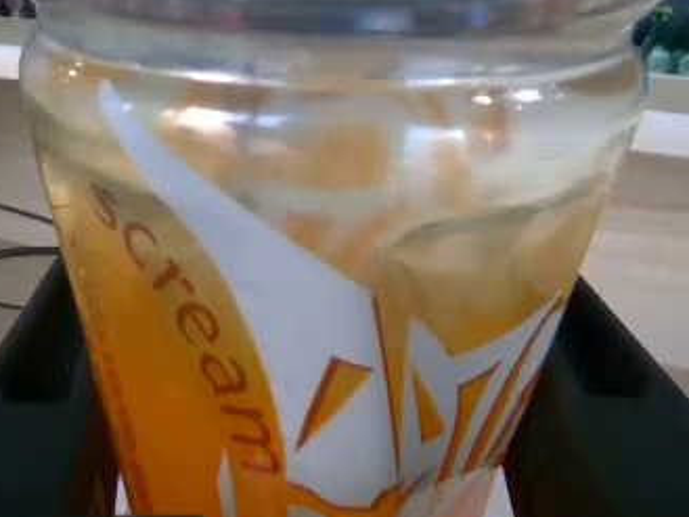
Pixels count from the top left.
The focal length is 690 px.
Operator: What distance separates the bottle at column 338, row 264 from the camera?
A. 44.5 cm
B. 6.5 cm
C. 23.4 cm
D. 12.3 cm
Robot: B
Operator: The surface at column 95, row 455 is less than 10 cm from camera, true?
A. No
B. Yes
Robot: B
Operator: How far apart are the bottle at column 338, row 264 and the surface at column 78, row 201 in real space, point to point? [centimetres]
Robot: 2.7 cm
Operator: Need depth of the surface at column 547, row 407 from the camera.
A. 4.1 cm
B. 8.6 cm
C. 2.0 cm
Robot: B
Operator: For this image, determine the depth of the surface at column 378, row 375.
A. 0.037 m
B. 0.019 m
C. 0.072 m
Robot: C
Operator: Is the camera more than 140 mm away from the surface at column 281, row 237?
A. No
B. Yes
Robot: A
